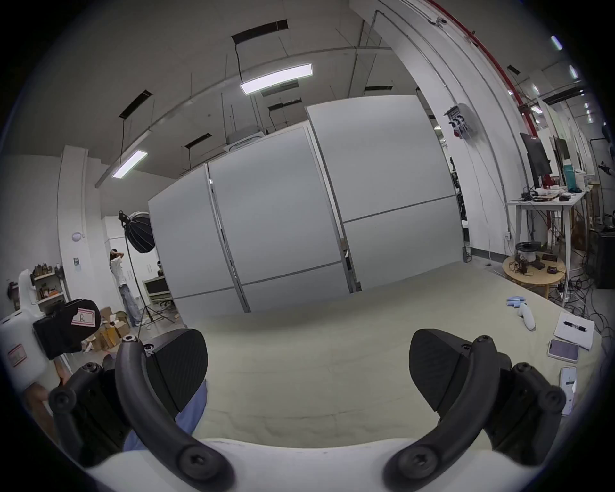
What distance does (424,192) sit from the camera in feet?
4.418

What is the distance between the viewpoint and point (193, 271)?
1629 millimetres

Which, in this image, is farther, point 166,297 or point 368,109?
point 166,297

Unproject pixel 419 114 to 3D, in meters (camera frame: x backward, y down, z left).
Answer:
(-1.244, -1.292, -1.097)

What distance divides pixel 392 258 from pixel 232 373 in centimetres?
139.9

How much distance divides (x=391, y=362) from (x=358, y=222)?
3.673 ft

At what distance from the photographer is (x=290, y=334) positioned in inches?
32.32

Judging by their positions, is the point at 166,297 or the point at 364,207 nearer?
the point at 364,207

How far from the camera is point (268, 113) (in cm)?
568.5

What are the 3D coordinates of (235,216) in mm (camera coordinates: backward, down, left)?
(-1527, -271, 638)

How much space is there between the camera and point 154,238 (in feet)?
5.373

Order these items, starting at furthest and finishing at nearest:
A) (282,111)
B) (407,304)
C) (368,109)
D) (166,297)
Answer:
(282,111) → (166,297) → (368,109) → (407,304)

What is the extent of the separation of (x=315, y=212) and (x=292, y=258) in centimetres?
42.0

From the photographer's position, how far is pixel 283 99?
16.631 feet

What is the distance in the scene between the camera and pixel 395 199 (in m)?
1.377

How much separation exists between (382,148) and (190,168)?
354.25 inches

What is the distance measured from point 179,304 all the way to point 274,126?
7328 millimetres

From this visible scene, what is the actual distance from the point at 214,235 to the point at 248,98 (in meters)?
5.595

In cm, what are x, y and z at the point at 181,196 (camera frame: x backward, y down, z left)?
(-154.1, -51.0, 128.8)

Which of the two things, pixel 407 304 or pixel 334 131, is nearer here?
pixel 407 304

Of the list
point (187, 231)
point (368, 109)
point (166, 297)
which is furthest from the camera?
point (166, 297)

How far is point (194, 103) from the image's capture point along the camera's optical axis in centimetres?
363.8

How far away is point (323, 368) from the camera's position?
1.770 ft
